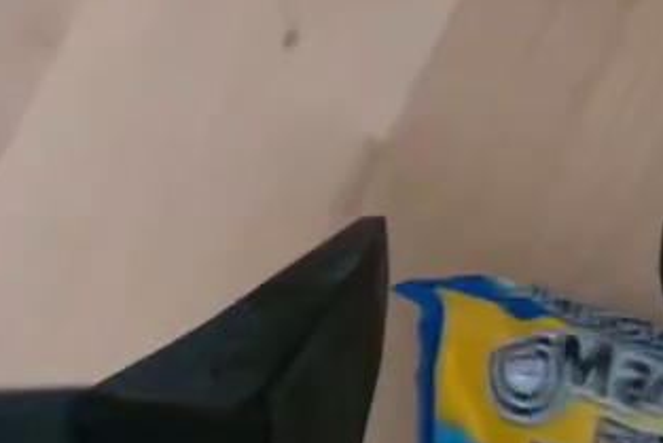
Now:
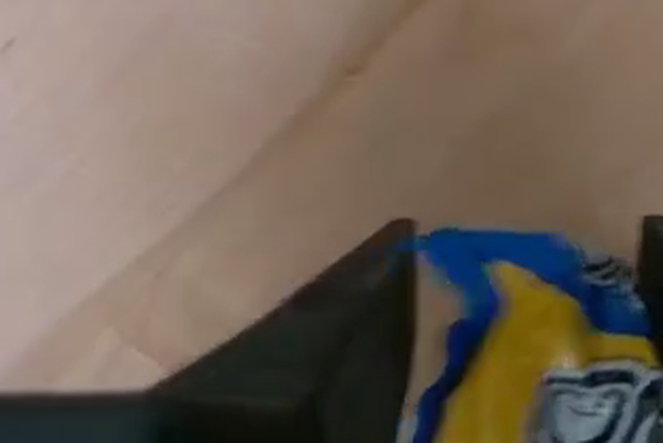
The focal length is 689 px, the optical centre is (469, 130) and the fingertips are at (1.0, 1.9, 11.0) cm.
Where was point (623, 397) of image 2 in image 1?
[547, 355]
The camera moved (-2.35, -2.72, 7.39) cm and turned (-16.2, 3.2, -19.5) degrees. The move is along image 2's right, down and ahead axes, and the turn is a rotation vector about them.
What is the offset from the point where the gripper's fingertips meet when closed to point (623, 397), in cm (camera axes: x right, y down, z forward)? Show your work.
In image 1: (547, 355)
Lens distortion: small
With the camera's turn undone = (547, 355) rotated by (16.2, -3.2, 19.5) degrees = (462, 162)
Disparity in y = 162 - 397 = -235 px
Pixels from centre = 162 - 130 = 32 px
Depth = (focal length * move down - pixels from centre * move ahead) / disparity = (689 * (-2.72) - 32 * 7.39) / (-235) = (-1874.08 - 236.48) / (-235) = -2110.56 / (-235) = 9.0 cm
Right of the camera = (x - centre x) * depth / focal length = (623 - 469) * 9.0 / 689 = 2.0 cm
Down from the camera = (y - centre y) * depth / focal length = (397 - 130) * 9.0 / 689 = 3.5 cm
Offset = (right, down, depth) - fingertips = (2.0, 3.5, 9.0) - (1.0, 1.9, 11.0) = (1.0, 1.6, -2.0) cm
Between the fingers? yes
